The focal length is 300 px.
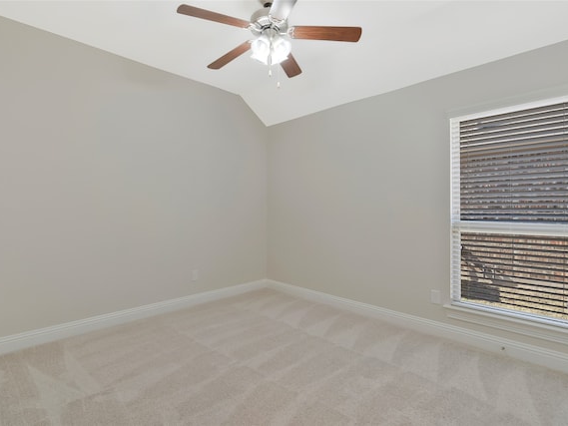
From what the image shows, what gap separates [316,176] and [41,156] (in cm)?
273

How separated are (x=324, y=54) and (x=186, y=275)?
2.78 meters

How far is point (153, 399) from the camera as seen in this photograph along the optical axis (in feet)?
5.89

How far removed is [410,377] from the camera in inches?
81.1

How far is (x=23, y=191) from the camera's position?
2.37m

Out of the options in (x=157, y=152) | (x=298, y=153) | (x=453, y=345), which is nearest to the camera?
(x=453, y=345)

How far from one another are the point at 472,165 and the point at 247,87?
2.60 m

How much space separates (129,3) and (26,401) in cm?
273

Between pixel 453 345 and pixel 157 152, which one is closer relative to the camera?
pixel 453 345

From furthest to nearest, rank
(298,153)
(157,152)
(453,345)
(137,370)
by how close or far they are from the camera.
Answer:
1. (298,153)
2. (157,152)
3. (453,345)
4. (137,370)

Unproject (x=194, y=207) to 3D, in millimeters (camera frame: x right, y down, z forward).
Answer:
(-1058, -71, 3488)

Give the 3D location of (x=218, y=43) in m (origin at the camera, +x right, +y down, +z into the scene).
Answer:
(-0.60, -1.53, 2.69)

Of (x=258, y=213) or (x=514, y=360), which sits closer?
(x=514, y=360)

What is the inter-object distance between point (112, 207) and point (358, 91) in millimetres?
2752

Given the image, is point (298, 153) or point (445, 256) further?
point (298, 153)

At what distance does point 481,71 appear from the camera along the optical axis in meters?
2.47

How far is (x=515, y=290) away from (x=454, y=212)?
2.46ft

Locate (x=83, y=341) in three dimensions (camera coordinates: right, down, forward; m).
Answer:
(-1.71, 1.10, 2.51)

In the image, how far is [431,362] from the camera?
7.42 feet

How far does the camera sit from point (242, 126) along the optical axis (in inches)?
156

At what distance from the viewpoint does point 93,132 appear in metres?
2.72

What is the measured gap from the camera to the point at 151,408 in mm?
1717

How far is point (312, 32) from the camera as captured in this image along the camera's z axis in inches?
78.9
